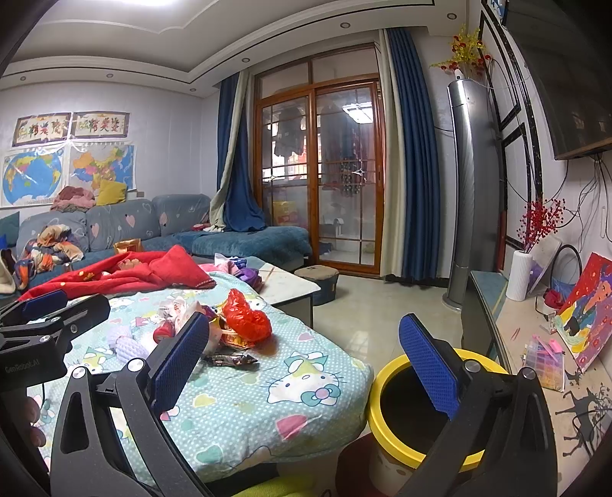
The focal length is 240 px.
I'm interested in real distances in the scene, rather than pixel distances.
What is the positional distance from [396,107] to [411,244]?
4.033ft

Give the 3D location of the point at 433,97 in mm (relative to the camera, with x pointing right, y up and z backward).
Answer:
(1192, 1412, -1572)

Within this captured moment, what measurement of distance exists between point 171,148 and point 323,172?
225.4 cm

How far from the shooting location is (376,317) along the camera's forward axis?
5.002ft

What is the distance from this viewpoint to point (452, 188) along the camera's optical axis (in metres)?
1.701

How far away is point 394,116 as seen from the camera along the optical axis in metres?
1.721

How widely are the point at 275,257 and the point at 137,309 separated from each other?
1.619 metres

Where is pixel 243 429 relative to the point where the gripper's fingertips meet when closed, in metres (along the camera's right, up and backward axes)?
(-0.066, -0.153, -0.060)

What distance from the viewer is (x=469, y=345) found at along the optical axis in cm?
80.1

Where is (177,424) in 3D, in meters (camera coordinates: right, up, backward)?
(-0.142, -0.195, -0.180)

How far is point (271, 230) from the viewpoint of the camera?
2311mm

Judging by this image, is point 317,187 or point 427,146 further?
point 317,187

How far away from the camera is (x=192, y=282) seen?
1.977 ft

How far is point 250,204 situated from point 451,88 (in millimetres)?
2462

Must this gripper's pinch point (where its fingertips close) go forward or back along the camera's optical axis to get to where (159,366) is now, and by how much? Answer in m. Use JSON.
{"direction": "back", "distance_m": 0.061}

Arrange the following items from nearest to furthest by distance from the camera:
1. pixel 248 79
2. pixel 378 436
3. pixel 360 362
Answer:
pixel 378 436
pixel 360 362
pixel 248 79

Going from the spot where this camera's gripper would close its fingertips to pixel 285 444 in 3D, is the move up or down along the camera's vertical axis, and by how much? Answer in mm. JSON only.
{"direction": "down", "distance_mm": 174}

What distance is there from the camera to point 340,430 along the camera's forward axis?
0.231m

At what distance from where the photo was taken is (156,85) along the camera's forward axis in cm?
223.0

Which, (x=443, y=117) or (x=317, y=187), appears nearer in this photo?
(x=443, y=117)

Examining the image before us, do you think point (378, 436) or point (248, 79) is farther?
point (248, 79)

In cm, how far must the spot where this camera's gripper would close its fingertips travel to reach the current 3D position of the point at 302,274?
162.4

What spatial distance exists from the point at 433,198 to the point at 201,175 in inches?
125.36

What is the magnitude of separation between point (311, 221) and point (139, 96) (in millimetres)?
3035

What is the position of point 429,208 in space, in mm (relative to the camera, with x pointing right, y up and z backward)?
(1058, 356, -1769)

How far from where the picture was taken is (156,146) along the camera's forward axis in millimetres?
2577

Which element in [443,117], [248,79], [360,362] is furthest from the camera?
[248,79]
